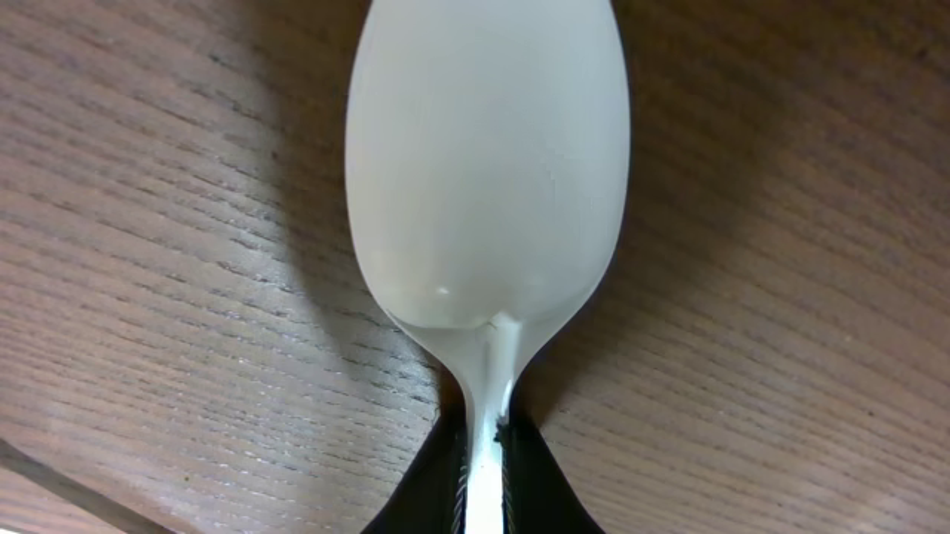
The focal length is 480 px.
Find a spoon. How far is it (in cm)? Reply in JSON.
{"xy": [490, 110], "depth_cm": 5.9}
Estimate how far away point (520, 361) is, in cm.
7.9
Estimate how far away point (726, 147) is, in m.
0.065
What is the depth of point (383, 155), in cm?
6.2
